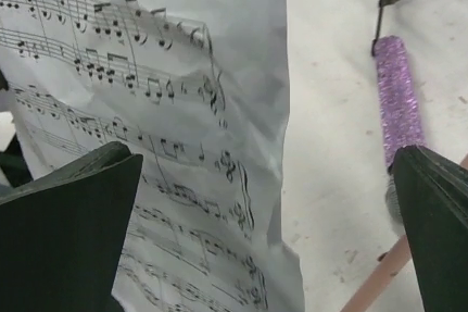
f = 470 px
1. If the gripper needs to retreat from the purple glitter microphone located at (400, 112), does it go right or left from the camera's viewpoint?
left
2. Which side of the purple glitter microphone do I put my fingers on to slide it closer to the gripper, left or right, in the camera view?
right
